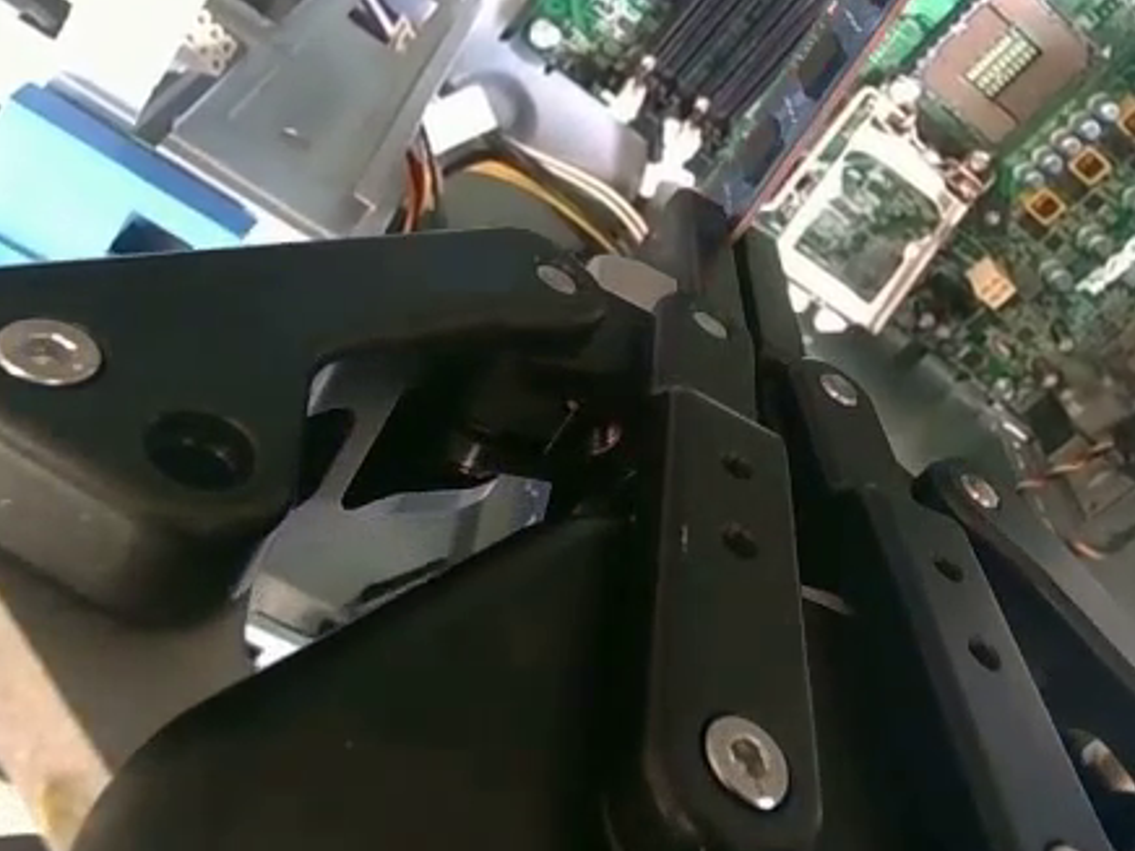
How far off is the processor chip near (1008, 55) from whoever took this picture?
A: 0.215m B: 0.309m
B: 0.309m

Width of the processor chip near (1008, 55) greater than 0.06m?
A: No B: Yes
A: No

